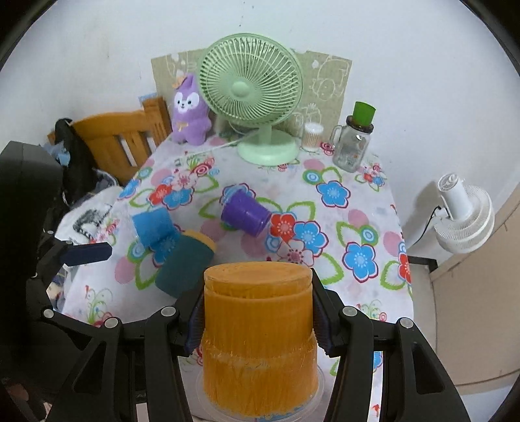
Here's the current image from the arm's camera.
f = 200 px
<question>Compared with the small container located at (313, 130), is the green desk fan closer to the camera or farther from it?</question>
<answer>closer</answer>
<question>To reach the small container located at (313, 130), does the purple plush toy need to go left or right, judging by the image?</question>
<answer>right</answer>
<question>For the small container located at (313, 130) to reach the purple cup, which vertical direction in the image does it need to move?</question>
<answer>down</answer>
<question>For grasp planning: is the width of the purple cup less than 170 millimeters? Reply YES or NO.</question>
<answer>YES</answer>
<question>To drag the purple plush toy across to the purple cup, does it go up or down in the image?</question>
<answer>down</answer>
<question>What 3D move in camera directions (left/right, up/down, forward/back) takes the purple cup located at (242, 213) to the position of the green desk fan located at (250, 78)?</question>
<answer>12 millimeters right / 241 millimeters up / 53 millimeters back</answer>
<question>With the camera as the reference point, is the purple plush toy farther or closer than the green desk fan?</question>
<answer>farther</answer>
